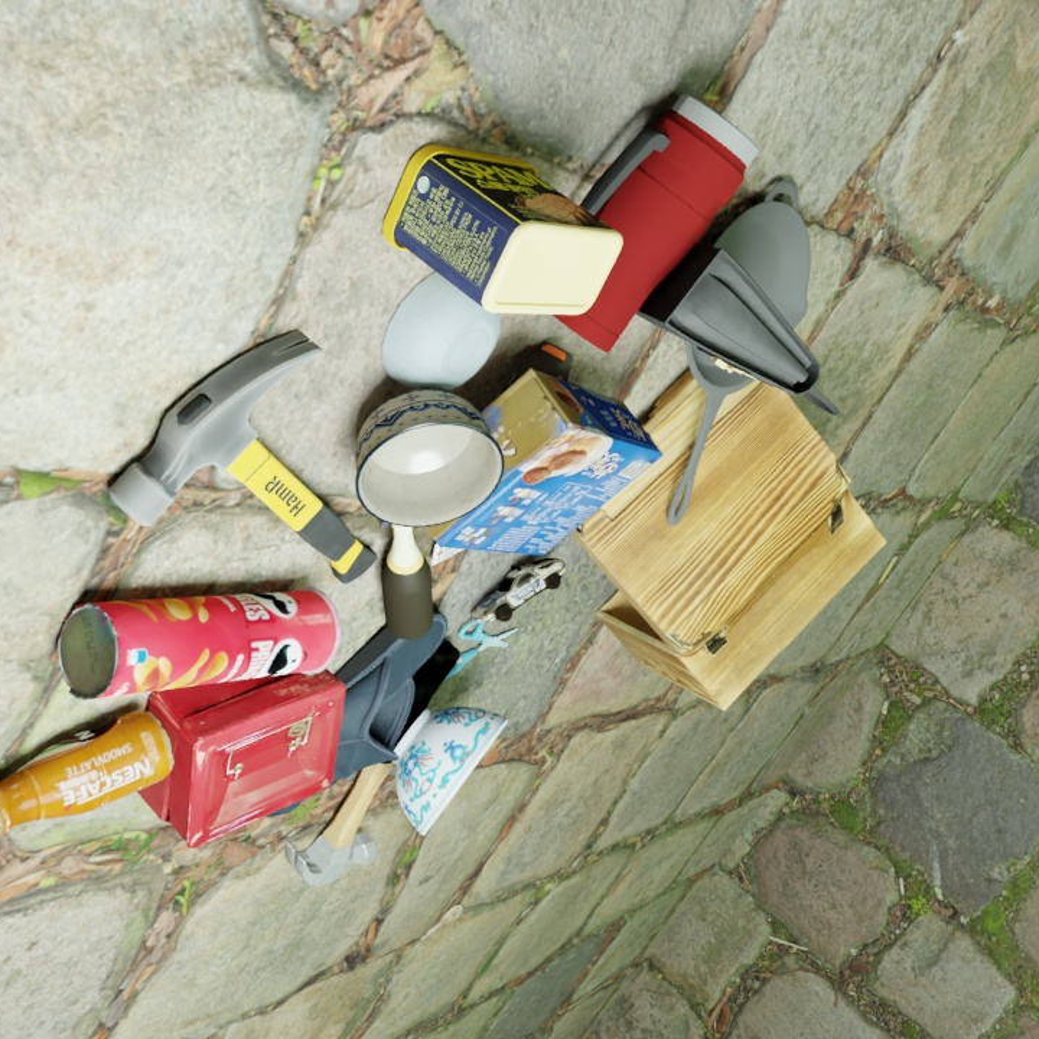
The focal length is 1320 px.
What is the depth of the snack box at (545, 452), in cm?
115.0
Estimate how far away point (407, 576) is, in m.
1.16
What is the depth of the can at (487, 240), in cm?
92.7
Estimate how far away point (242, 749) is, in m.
1.08
